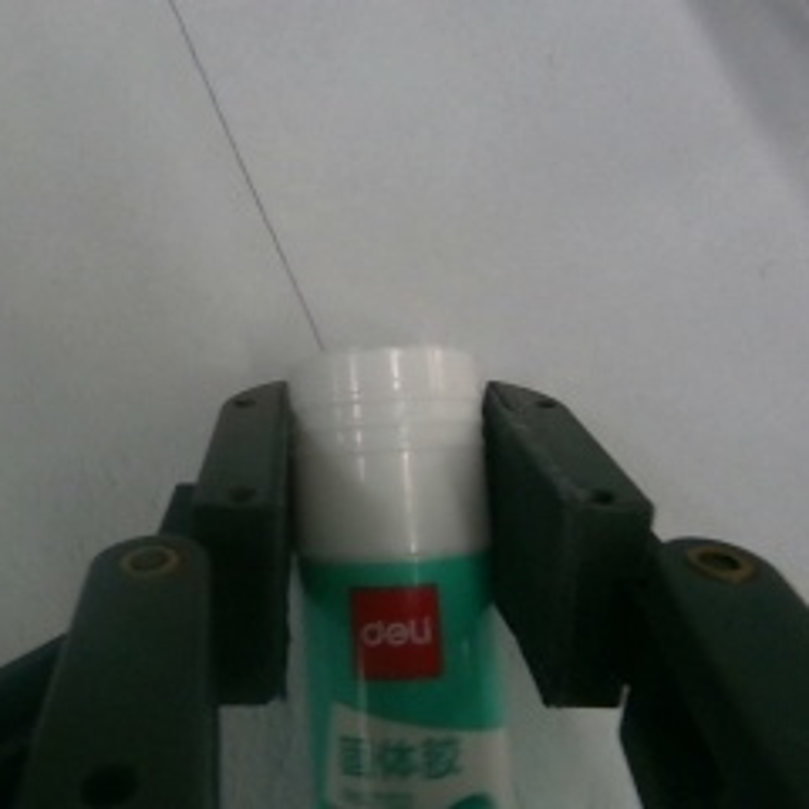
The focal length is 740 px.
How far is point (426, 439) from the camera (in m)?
0.085
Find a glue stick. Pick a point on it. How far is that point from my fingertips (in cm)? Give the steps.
Where the fingertips would meet: at (380, 446), depth ~ 11.2 cm
Glue stick: at (389, 483), depth ~ 8.3 cm
Forward = object depth - fingertip depth = 8.3 - 11.2 = -2.9 cm
Right of the fingertips ~ -0.1 cm
Down from the fingertips ~ 0.3 cm
Total distance = sqrt(forward**2 + right**2 + down**2) = sqrt((-2.9)**2 + (-0.1)**2 + 0.3**2) = 2.9 cm
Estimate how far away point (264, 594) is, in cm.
7.4
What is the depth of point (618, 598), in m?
0.071
